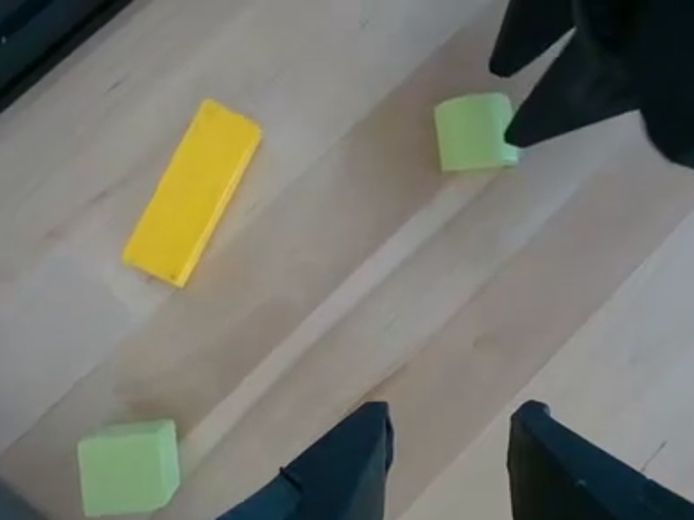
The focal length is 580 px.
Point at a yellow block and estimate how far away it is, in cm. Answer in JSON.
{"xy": [221, 137], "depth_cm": 23.9}
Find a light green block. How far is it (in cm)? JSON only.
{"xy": [130, 456], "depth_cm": 21.8}
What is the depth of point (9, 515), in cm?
22.0
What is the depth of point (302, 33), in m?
0.257
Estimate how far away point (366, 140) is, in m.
0.262
